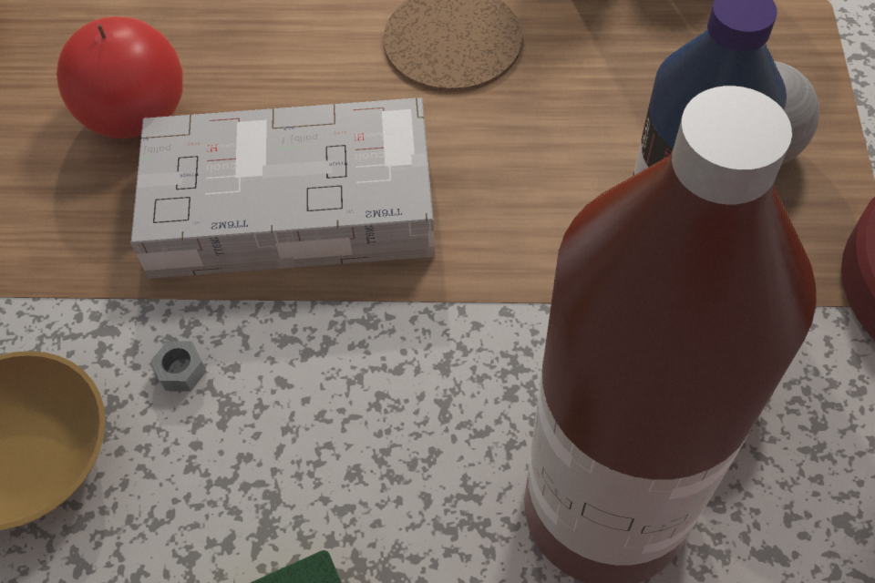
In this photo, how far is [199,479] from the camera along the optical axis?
0.561m

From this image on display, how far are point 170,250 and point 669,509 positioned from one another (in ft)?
1.090

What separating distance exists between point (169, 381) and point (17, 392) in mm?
87

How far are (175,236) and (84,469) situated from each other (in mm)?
142

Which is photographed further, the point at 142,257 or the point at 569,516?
the point at 142,257

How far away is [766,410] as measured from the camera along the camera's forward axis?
0.574 meters

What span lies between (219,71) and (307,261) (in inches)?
7.12

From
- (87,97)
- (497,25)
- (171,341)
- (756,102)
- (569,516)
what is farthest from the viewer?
(497,25)

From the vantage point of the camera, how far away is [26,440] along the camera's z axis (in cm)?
57.2

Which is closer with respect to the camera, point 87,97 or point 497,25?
point 87,97

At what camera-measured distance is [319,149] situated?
2.054 ft

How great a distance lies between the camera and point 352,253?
62.1cm

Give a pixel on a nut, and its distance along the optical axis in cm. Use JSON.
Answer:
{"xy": [175, 354], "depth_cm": 59.4}

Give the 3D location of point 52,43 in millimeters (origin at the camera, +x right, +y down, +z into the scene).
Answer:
(-278, -180, 736)

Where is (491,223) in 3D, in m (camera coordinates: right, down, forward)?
(0.034, -0.043, 0.644)

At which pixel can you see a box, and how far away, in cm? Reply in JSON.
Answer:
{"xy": [283, 189], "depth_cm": 61.1}

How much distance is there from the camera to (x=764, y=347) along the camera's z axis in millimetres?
322

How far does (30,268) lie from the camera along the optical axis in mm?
635

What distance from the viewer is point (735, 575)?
1.727 feet
